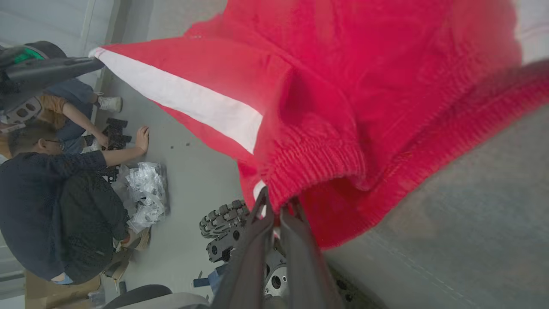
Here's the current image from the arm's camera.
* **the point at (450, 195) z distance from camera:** 0.124 meters
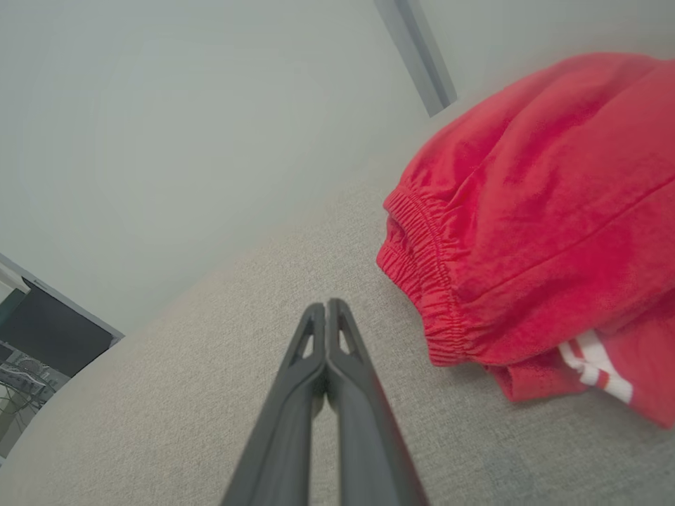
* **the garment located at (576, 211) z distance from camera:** 0.150 meters
